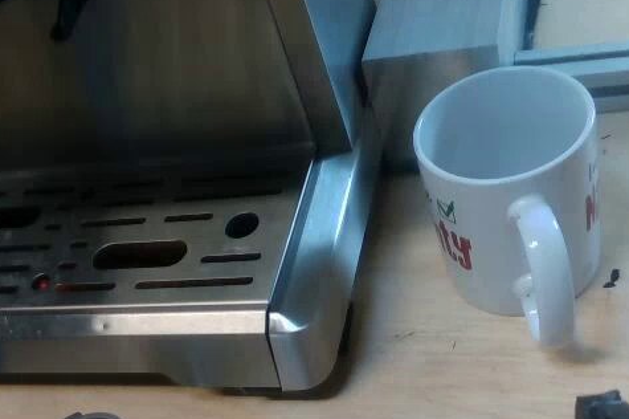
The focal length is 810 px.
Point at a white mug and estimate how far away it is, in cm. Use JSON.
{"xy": [502, 183], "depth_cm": 34.3}
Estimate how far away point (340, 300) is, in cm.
41.0
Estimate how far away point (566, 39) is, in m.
0.552
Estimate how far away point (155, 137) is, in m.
0.470
